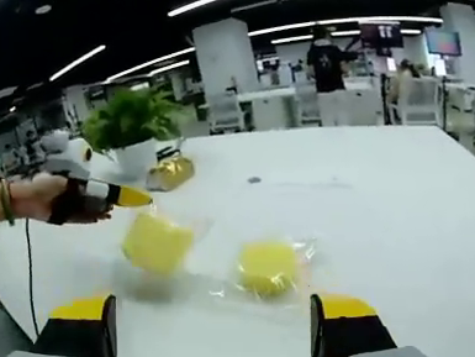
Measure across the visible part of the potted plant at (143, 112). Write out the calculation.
True size ≈ 27.9 cm
Edge pixels: (112, 152), (161, 91)
Apparent size = √((161 - 112)² + (152 - 91)²) = 78 px
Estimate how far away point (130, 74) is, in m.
5.314
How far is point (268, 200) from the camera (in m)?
0.565
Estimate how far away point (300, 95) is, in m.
3.008
